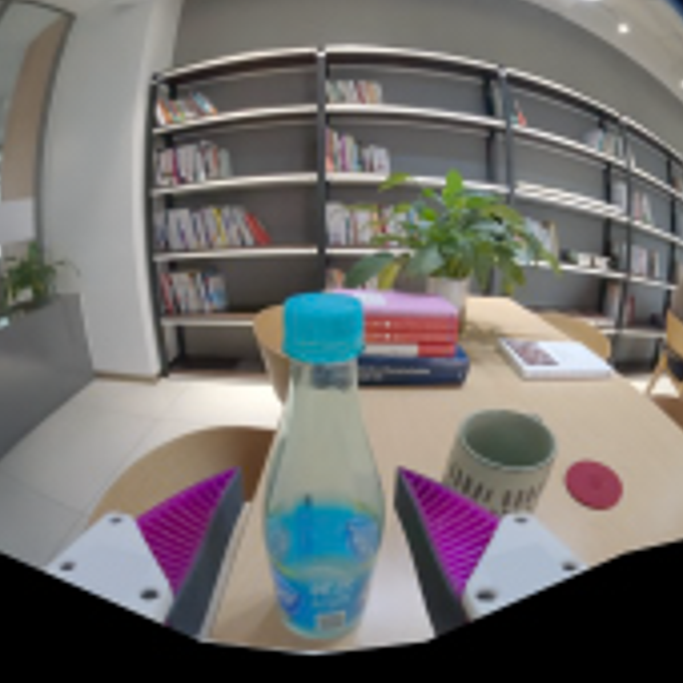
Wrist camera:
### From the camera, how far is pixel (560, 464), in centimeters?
About 35.4 cm.

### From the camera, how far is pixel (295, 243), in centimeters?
Looks like 214.1 cm.

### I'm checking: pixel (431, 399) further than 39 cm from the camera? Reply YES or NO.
YES.

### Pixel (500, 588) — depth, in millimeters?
It's 70 mm away.

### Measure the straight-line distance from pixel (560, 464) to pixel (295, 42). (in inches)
Approximately 101.2 in.

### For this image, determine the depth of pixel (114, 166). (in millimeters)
About 1612 mm.

